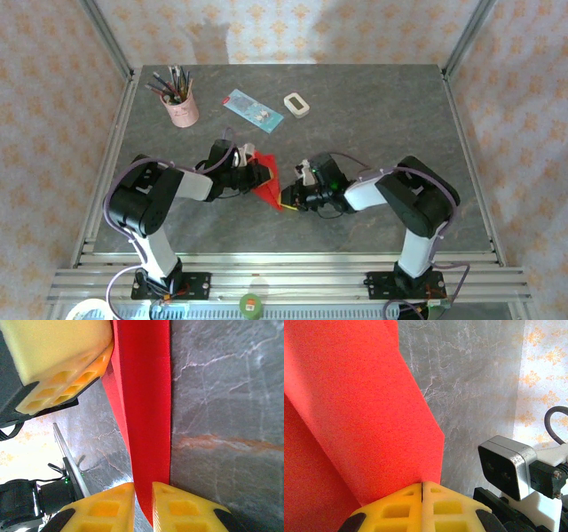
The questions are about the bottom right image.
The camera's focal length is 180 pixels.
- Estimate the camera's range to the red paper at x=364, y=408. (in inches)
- 2.3 in
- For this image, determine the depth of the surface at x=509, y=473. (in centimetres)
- 13.0 cm
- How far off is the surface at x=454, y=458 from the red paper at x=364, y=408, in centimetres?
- 14.7 cm
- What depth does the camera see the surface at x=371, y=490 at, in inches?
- 2.7 in
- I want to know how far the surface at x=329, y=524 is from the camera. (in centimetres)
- 6.7 cm
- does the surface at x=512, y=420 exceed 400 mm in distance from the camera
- yes
